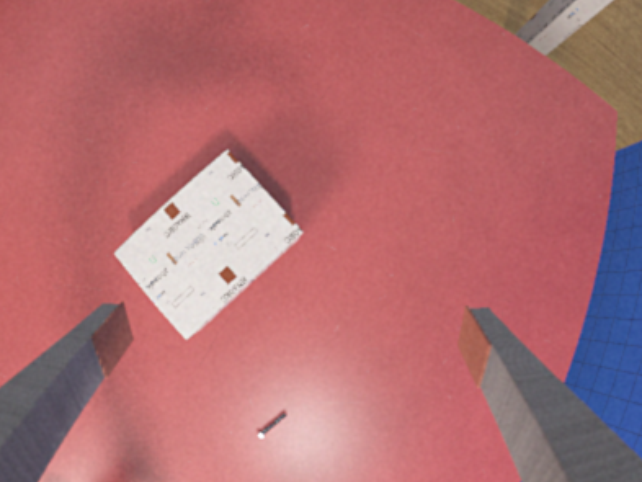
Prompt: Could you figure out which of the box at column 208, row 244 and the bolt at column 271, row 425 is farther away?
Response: bolt

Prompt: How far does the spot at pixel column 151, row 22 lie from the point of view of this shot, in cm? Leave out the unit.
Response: 45.5

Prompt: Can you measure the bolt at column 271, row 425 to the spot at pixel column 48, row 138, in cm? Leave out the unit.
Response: 47.4

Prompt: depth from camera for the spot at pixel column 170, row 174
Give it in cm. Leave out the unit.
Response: 44.0

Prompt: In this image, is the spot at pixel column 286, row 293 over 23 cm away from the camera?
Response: yep

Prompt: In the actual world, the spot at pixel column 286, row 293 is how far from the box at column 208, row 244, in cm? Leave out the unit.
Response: 12.6

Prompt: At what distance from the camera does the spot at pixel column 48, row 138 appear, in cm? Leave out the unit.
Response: 42.1

